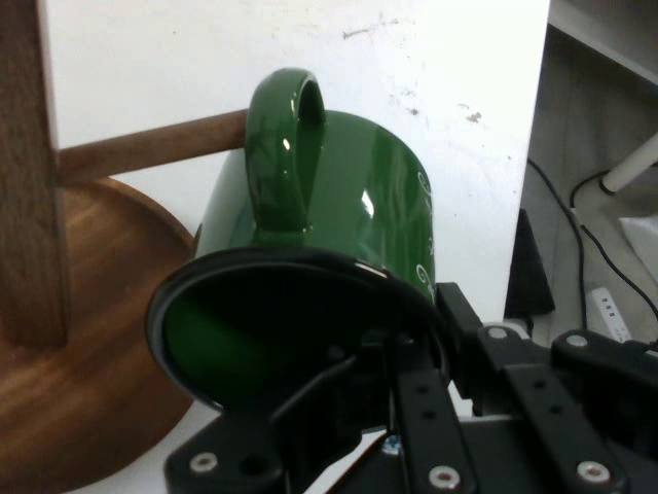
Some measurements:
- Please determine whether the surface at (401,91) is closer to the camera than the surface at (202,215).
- no
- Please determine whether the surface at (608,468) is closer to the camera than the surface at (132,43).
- yes
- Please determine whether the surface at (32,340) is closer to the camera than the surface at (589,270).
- yes
